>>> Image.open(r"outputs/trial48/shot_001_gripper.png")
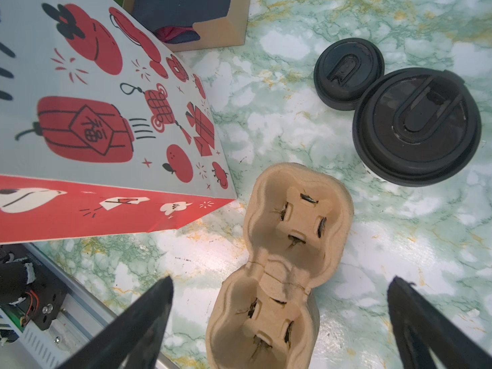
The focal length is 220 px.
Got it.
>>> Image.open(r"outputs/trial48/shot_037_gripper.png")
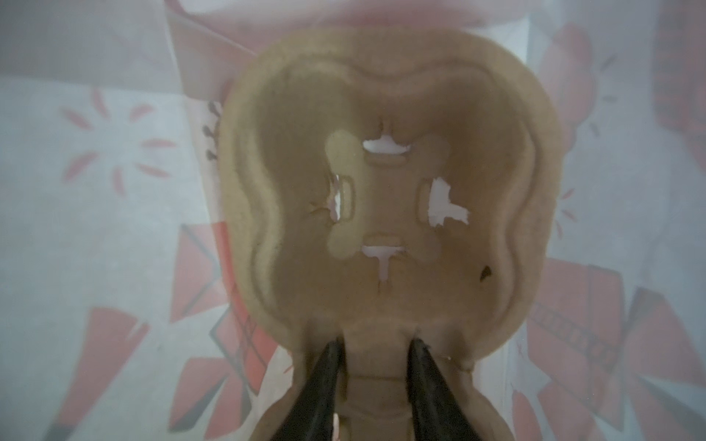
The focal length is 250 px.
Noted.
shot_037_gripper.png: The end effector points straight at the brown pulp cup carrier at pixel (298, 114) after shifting 0.025 meters to the left and 0.079 meters up.
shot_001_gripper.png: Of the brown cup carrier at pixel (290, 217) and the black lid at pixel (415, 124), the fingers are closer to the black lid.
